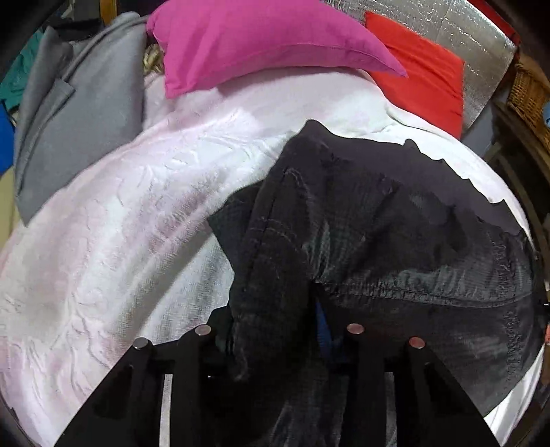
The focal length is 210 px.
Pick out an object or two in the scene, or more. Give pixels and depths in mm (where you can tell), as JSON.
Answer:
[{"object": "white bedspread", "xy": [120, 223], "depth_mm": 158}, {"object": "black garment", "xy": [377, 223], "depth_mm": 137}, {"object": "pink pillow", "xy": [258, 41]}]

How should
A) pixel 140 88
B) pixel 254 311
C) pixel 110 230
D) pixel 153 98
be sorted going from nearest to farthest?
pixel 254 311
pixel 110 230
pixel 140 88
pixel 153 98

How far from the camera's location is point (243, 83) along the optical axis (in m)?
0.246

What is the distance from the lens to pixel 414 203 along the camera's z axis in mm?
157

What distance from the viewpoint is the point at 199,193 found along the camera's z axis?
0.589ft

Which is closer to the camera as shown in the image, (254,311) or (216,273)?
(254,311)

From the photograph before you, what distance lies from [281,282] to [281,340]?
0.091 ft

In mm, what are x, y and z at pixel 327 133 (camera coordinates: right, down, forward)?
(56, -111, 205)

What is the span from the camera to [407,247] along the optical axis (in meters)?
0.129

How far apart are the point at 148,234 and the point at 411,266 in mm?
202

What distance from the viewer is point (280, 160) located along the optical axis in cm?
14.5

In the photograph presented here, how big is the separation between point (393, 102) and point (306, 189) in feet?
1.671

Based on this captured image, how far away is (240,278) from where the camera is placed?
0.310 feet

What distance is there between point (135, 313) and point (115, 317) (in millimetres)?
20

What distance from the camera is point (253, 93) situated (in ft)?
0.828

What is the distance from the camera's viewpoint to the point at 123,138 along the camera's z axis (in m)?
0.210

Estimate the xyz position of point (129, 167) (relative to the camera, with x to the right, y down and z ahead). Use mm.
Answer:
(-172, -81, 196)

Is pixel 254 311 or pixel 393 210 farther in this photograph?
pixel 393 210
